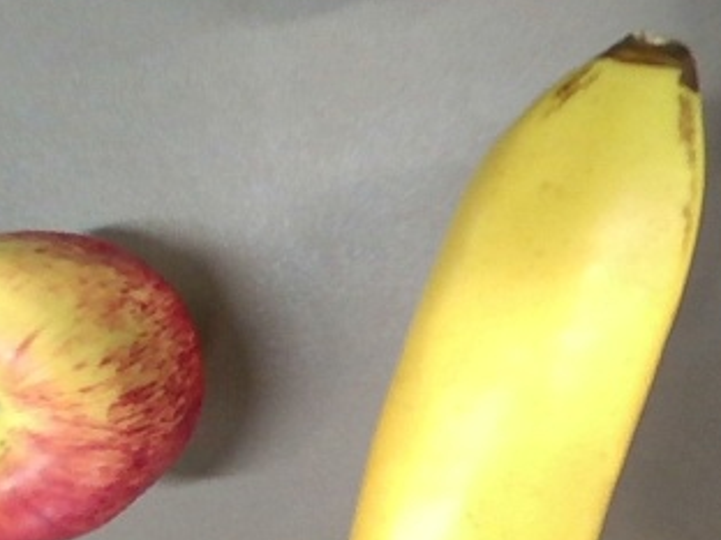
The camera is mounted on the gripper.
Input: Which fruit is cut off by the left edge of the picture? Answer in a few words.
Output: A red and yellow apple
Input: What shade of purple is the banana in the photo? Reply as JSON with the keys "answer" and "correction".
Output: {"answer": null, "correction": "The banana is yellow, not purple."}
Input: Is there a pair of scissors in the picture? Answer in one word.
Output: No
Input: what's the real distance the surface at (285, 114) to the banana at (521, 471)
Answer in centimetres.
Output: 14.6 centimeters
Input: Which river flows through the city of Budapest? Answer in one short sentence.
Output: The Danube flows through Budapest.
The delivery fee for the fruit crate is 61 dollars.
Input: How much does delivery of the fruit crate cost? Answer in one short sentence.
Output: Delivery of the fruit crate costs 61 dollars.
